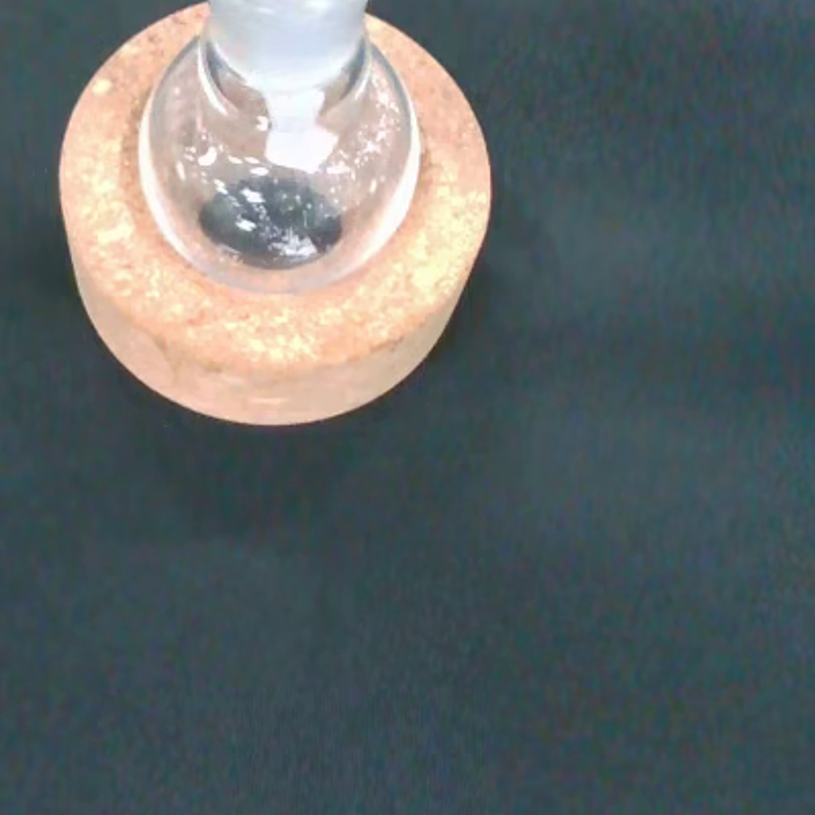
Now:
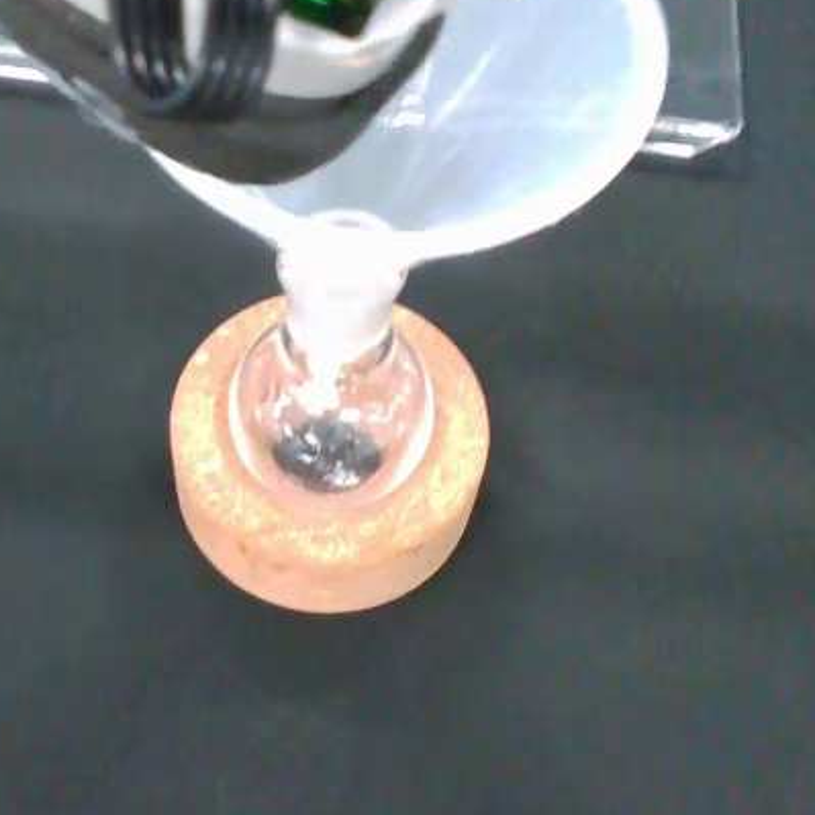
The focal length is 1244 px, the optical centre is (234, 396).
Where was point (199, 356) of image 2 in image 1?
[97, 84]
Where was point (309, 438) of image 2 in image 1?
[249, 195]
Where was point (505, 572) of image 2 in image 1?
[500, 370]
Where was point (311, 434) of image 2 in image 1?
[252, 189]
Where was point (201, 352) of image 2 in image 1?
[100, 78]
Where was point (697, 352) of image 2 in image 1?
[744, 82]
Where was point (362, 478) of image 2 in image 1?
[321, 249]
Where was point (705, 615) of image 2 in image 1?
[751, 419]
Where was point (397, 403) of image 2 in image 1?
[369, 148]
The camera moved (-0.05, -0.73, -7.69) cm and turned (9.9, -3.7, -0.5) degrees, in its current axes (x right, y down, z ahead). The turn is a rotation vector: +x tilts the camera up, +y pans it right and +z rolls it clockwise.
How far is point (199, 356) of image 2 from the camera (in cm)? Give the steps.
In image 1: (97, 84)
Lens distortion: small
Without the rotation = (97, 84) rotated by (-9.9, 3.7, 0.5) degrees = (182, 305)
Shift in y = 305 - 356 = -51 px
Pixels from centre = 305 - 396 = -91 px
Depth = (focal length · move down - pixels from centre · move ahead) / shift = (1244 · (-0.73) - (-91) · (-7.69)) / (-51) = (-908.12 - 699.79) / (-51) = -1607.91 / (-51) = 31.5 cm
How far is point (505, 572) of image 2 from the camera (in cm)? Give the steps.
In image 1: (500, 370)
Lens distortion: small
Without the rotation = (500, 370) rotated by (-9.9, 3.7, 0.5) degrees = (588, 591)
Shift in x = 588 - 505 = 83 px
Pixels from centre = 588 - 234 = 354 px
Depth = (focal length · move right - pixels from centre · move ahead) / shift = (1244 · (-0.05) - 354 · (-7.69)) / 83 = (-62.2 - (-2722.26)) / 83 = 2660.06 / 83 = 32.0 cm
